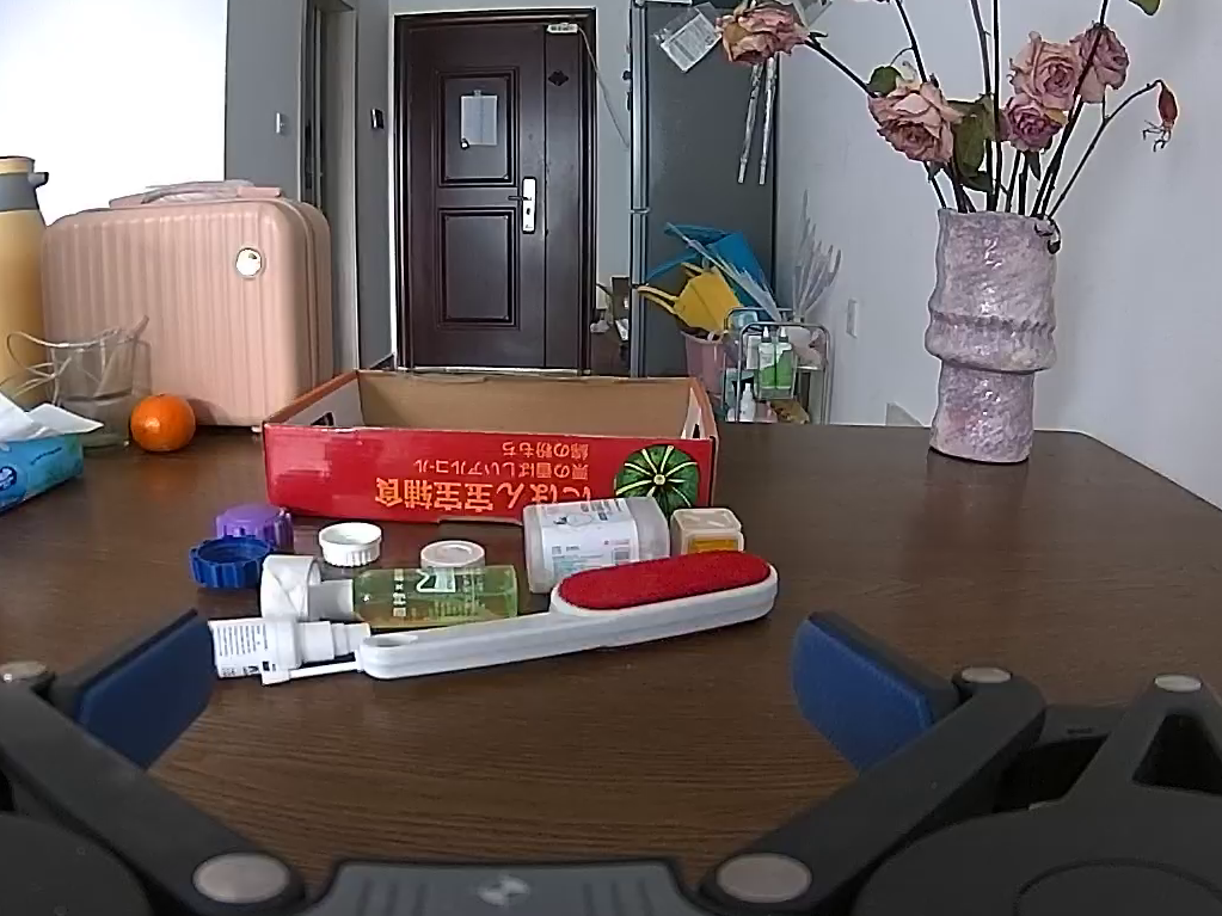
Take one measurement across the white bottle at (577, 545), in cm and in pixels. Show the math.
Physical span ≈ 8.4 cm
Edges: (526, 550), (669, 537)
Span in the image = √((669 - 526)² + (550 - 537)²) = 144 px
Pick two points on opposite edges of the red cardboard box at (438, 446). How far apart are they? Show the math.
Physical span ≈ 32.5 cm
Edges: (264, 446), (716, 446)
Span in the image = 716 - 264 = 452 px
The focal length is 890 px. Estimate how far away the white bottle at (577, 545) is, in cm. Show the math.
Distance = focal length × physical span / span in the image = 890 × 8.4 / 144 = 51.9 cm
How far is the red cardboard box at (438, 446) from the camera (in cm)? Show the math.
Distance = focal length × physical span / span in the image = 890 × 32.5 / 452 = 64.0 cm
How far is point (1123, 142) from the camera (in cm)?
79.1
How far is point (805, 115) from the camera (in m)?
2.635
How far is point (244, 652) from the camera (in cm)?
41.0
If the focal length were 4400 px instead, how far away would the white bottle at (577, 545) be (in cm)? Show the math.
Distance = focal length × physical span / span in the image = 4400 × 8.4 / 144 = 256.7 cm
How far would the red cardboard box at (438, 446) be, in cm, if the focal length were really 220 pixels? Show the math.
Distance = focal length × physical span / span in the image = 220 × 32.5 / 452 = 15.8 cm
